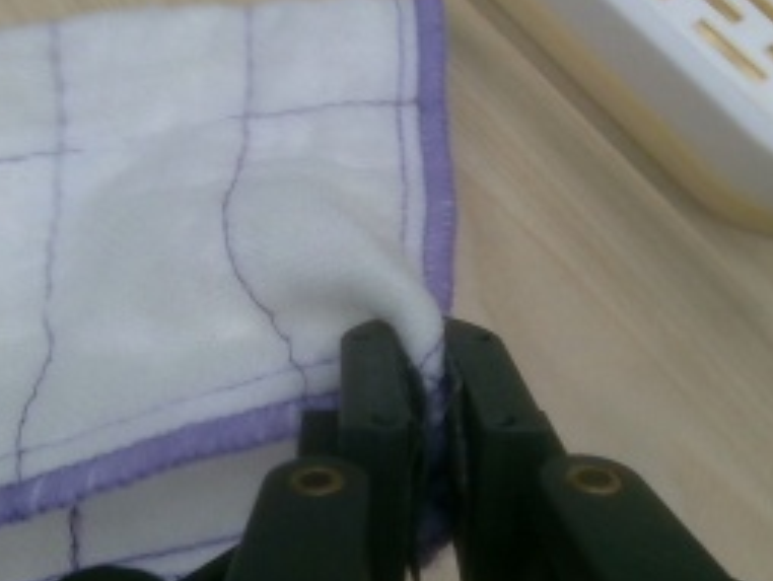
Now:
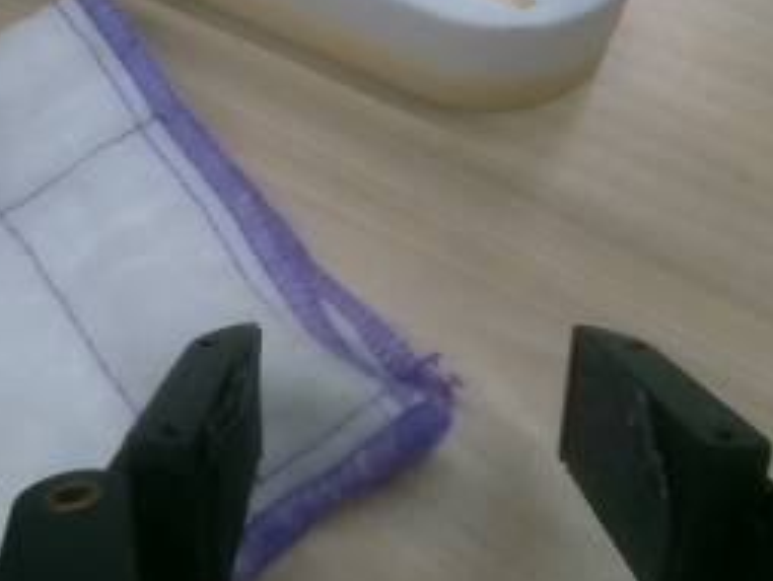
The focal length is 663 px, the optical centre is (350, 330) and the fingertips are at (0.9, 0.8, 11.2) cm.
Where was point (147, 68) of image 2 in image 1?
[436, 56]
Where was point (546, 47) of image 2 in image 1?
out of view
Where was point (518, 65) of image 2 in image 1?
out of view
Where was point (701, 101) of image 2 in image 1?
out of view
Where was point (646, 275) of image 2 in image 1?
out of view
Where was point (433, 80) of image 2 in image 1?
[711, 186]
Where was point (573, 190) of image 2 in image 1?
out of view
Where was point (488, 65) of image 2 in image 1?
[771, 193]
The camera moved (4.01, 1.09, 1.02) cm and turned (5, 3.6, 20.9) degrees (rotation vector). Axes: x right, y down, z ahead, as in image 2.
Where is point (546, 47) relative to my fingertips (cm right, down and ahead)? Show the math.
Same point in image 1: out of view, so can't triangulate
Depth by eye ~ 13.9 cm
Right of the camera = (x - centre x) * depth / focal length = (546 - 350) * 13.9 / 663 = 4.1 cm
Down from the camera = (y - centre y) * depth / focal length = (47 - 330) * 13.9 / 663 = -5.9 cm
Offset = (right, down, depth) - fingertips = (4.1, -5.9, 13.9) - (0.9, 0.8, 11.2) = (3.2, -6.7, 2.7) cm
Between the fingers? no
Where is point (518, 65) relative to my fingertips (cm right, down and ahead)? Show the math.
Same point in image 1: out of view, so can't triangulate
Depth by eye ~ 14.2 cm
Right of the camera = (x - centre x) * depth / focal length = (518 - 350) * 14.2 / 663 = 3.6 cm
Down from the camera = (y - centre y) * depth / focal length = (65 - 330) * 14.2 / 663 = -5.7 cm
Offset = (right, down, depth) - fingertips = (3.6, -5.7, 14.2) - (0.9, 0.8, 11.2) = (2.7, -6.5, 3.0) cm
Between the fingers? no
